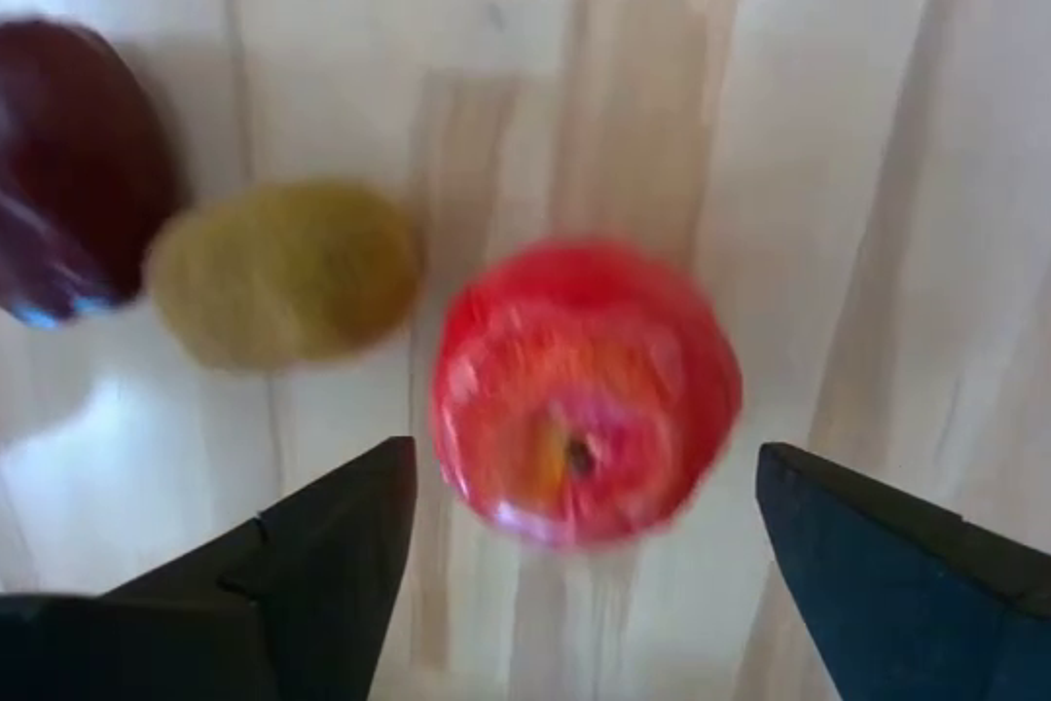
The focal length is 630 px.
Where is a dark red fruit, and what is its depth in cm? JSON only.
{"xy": [30, 164], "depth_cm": 15.8}
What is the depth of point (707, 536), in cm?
21.6
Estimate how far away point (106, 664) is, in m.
0.040
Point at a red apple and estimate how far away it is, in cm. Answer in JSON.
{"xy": [584, 392], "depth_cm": 13.2}
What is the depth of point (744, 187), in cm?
17.3
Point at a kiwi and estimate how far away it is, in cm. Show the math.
Pixel: (283, 275)
Edges: (152, 298), (419, 251)
Size in pixels = sqrt((419 - 152)^2 + (298 - 251)^2) = 271 px
Physical size: about 7.1 cm
Distance = focal length * physical size / size in pixels = 630 * 7.1 / 271 = 16.5 cm
